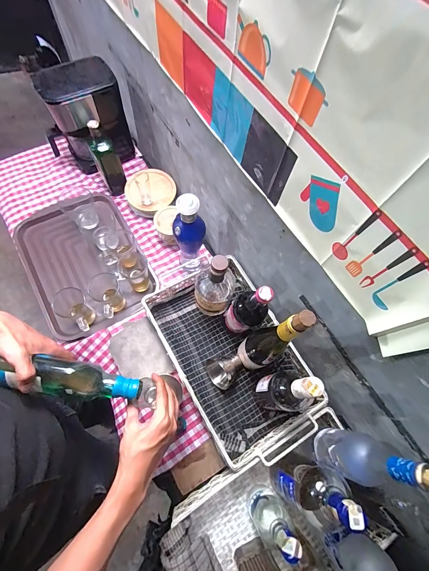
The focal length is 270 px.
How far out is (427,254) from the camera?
0.896ft

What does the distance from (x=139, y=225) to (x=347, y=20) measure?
710 millimetres

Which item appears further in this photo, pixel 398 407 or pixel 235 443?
pixel 235 443

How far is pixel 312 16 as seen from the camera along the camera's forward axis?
0.258m

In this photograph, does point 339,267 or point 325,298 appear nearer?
point 339,267

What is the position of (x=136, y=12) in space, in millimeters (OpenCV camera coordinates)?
(-160, -558, 552)

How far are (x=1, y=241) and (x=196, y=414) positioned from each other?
1.556 m

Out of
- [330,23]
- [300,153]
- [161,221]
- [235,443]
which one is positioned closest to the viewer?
[330,23]

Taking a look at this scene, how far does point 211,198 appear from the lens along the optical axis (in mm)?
673

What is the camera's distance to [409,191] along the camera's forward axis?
0.260 meters

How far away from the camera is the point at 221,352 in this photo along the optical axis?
0.673 meters

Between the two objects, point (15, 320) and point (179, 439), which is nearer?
point (15, 320)

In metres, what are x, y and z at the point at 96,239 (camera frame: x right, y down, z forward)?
(-0.341, -0.133, 0.779)

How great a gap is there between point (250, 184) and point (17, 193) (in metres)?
0.804

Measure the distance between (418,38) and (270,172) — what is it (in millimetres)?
234

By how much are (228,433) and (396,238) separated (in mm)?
516

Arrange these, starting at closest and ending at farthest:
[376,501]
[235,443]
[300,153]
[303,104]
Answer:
[303,104] < [300,153] < [376,501] < [235,443]

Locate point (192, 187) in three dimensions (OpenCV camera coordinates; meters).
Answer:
(-0.060, -0.267, 0.738)

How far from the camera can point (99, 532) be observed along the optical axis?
0.344 meters

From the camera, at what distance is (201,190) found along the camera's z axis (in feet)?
2.306

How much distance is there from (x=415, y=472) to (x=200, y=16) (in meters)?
0.684

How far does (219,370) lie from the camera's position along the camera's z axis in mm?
650

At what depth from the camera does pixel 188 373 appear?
64.6cm
